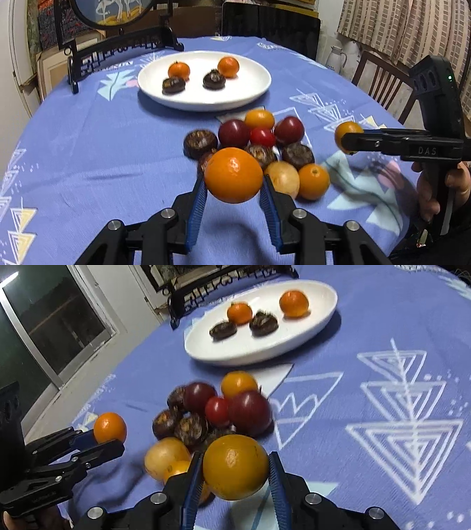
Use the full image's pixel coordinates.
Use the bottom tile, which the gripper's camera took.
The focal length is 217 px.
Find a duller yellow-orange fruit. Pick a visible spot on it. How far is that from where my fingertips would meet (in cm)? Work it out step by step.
Where the fingertips would meet: at (238, 463), depth ~ 12.9 cm
Duller yellow-orange fruit: at (235, 467), depth ~ 10.8 cm
Forward = object depth - fingertip depth = 10.8 - 12.9 = -2.1 cm
Right of the fingertips ~ -0.2 cm
Down from the fingertips ~ -0.4 cm
Straight-line distance = sqrt(forward**2 + right**2 + down**2) = sqrt((-2.1)**2 + (-0.2)**2 + (-0.4)**2) = 2.1 cm
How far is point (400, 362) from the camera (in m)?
0.175
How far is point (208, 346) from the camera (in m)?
0.356
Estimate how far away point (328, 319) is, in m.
0.238
